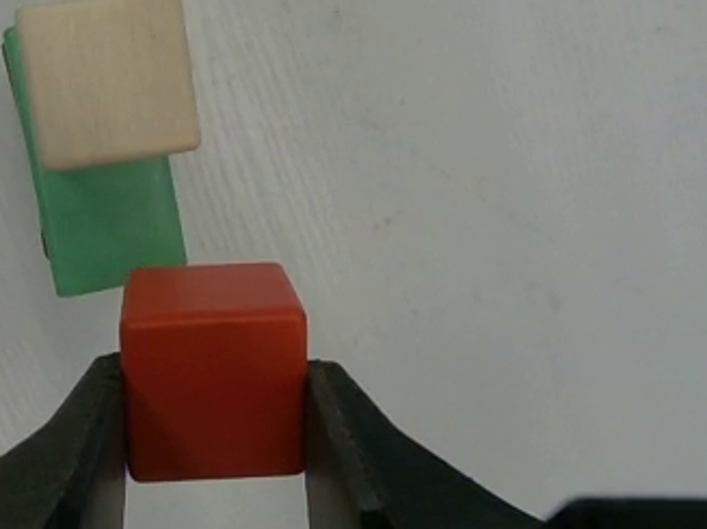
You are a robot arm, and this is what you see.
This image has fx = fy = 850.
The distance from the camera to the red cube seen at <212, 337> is 129 millimetres.
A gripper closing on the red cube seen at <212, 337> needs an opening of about 28 millimetres.
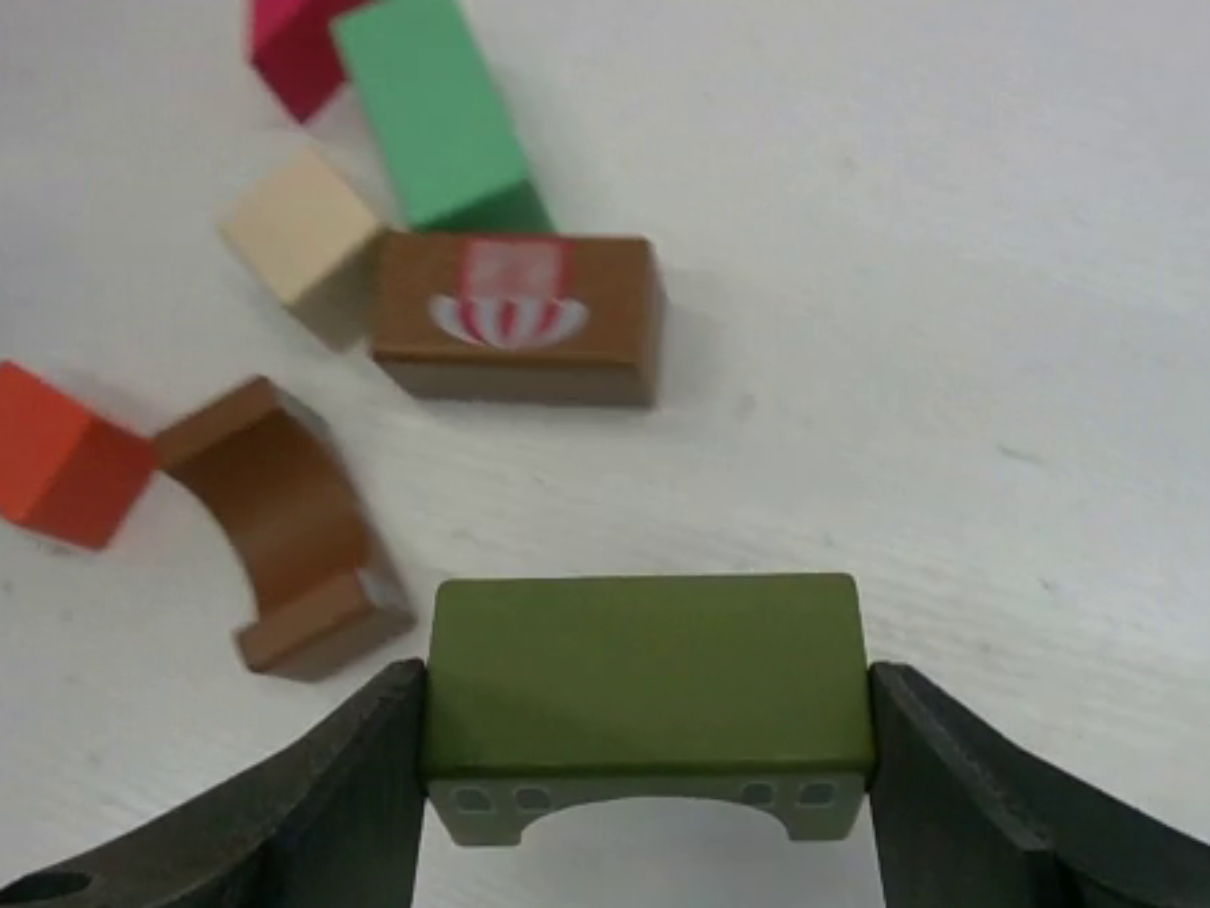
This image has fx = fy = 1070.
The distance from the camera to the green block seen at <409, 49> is 238 millimetres.
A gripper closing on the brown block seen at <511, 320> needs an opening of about 35 millimetres.
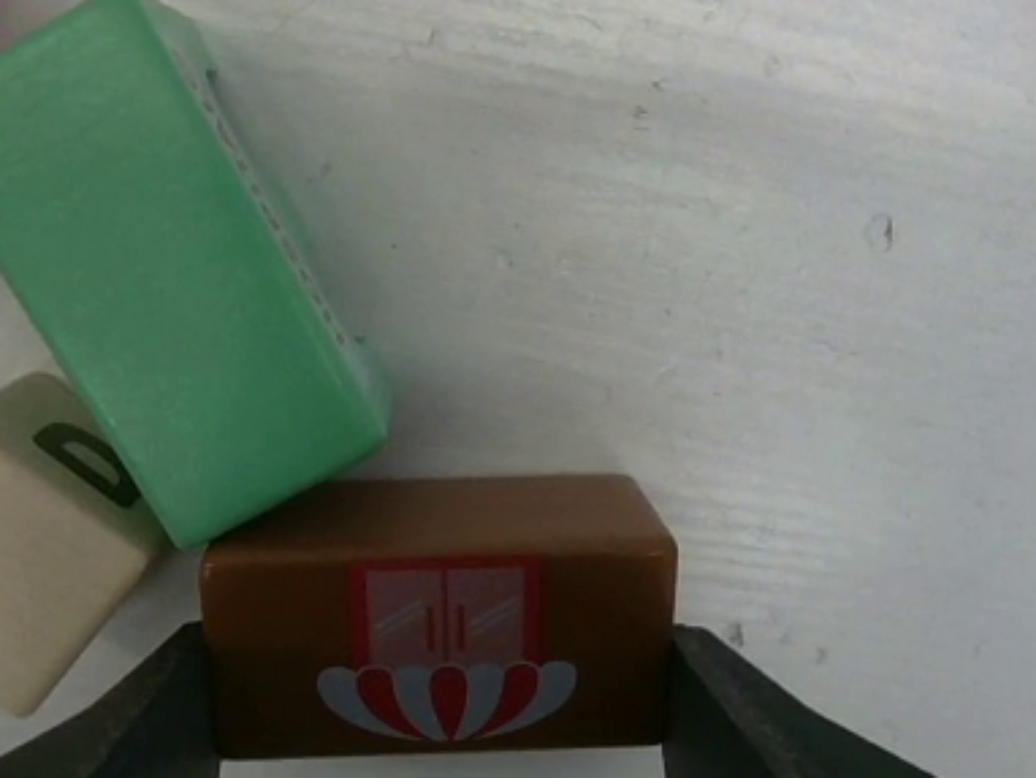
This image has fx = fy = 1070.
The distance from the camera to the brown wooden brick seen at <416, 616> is 133 millimetres.
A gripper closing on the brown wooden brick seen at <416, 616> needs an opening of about 37 millimetres.
